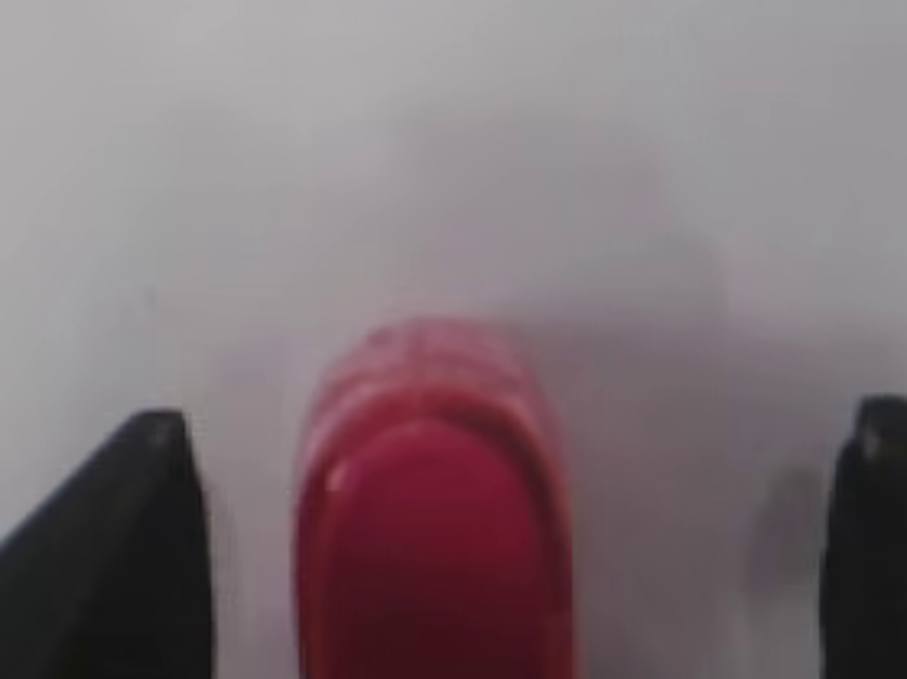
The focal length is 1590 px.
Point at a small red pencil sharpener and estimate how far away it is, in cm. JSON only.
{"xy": [437, 635], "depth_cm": 11.1}
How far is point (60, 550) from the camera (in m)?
0.094
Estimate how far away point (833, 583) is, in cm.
11.8
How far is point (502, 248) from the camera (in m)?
0.146
